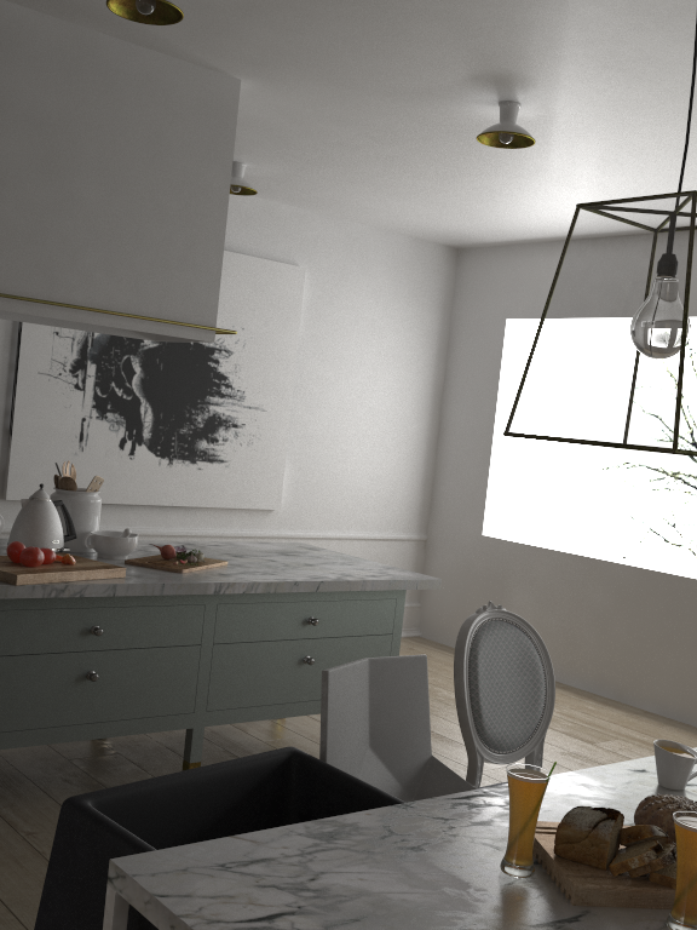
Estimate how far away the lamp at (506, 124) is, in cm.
359.7
